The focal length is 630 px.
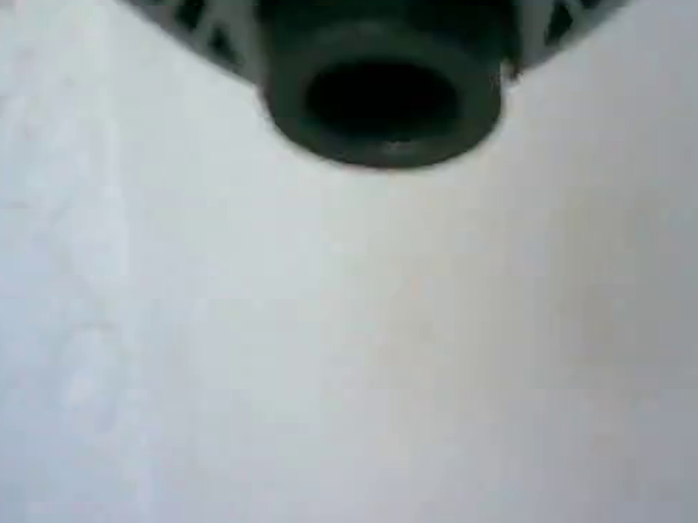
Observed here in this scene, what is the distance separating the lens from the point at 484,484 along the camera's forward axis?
0.915 ft

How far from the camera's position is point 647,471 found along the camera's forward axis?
261mm

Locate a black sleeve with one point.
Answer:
(384, 93)

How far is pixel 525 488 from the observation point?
10.77 inches

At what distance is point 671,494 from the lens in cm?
25.7

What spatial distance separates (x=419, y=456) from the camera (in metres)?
0.288

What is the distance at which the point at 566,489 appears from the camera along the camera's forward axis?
0.269 meters

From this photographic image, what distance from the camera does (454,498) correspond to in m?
0.281

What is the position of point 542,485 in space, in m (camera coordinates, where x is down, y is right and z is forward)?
(0.097, 0.084, 0.272)

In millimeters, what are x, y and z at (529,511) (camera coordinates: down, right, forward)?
(108, 78, 272)

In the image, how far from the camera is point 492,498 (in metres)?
0.277
